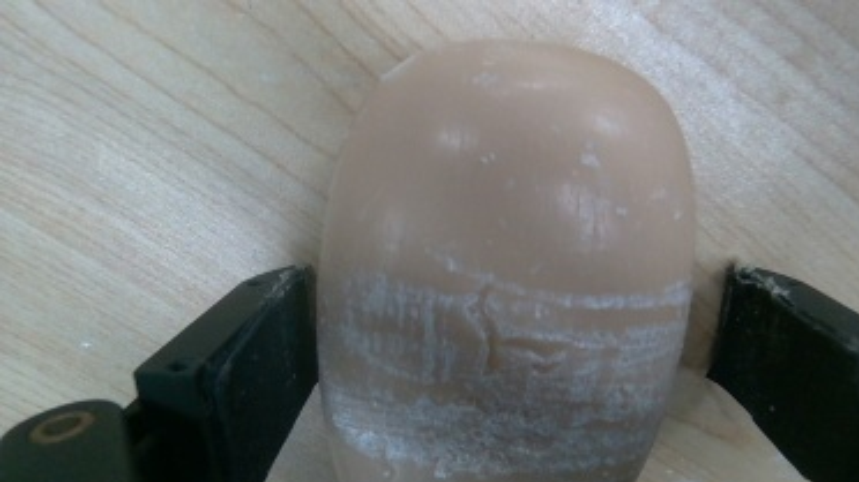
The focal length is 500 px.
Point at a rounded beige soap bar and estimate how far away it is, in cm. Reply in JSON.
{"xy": [509, 289], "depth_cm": 6.5}
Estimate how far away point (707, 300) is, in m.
0.093
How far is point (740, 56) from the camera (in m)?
0.084
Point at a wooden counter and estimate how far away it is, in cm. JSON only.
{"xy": [139, 104], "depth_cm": 8.5}
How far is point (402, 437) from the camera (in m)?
0.073
